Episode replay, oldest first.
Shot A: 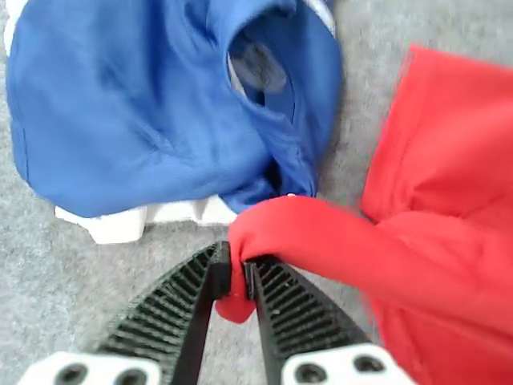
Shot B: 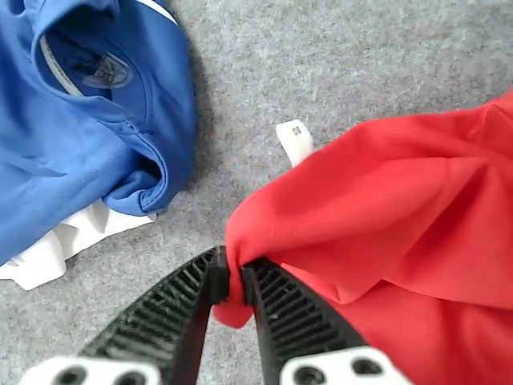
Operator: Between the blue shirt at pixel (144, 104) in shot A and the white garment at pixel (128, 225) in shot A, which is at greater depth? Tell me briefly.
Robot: The white garment is the farther one.
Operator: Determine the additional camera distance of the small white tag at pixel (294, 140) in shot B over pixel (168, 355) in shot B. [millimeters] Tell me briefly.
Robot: 132 millimeters.
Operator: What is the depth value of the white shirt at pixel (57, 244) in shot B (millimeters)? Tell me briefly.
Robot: It's roughly 228 millimeters from the lens.
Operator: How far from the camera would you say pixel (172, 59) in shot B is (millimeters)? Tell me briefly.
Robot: Close to 213 millimeters.
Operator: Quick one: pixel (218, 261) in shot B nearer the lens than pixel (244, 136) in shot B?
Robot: yep
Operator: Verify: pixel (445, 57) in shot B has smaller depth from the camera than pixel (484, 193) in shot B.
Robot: nope
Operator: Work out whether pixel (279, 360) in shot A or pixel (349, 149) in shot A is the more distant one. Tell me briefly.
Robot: Pixel (349, 149) in shot A is further.
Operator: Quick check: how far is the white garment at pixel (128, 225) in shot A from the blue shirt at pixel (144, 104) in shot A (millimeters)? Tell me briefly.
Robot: About 77 millimeters, straight-line.
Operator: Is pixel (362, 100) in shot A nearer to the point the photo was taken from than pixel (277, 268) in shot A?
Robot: nope
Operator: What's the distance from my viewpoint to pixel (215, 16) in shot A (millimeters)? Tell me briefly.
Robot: I'd say 175 millimeters.
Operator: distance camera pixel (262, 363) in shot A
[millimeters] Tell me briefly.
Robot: Looks like 225 millimeters.
